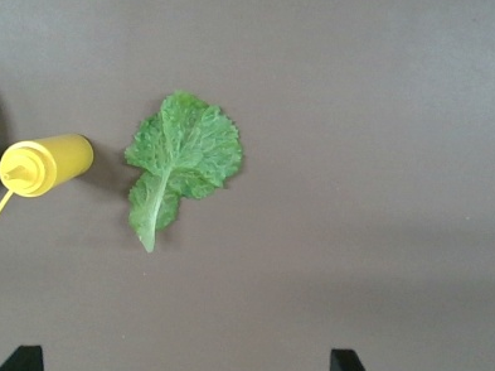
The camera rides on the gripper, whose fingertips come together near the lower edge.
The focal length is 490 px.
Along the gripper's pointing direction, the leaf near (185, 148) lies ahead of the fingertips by 15 inches.
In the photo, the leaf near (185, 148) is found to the left of the gripper.
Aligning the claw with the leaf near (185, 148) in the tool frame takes 1 inch left and 2 inches up.
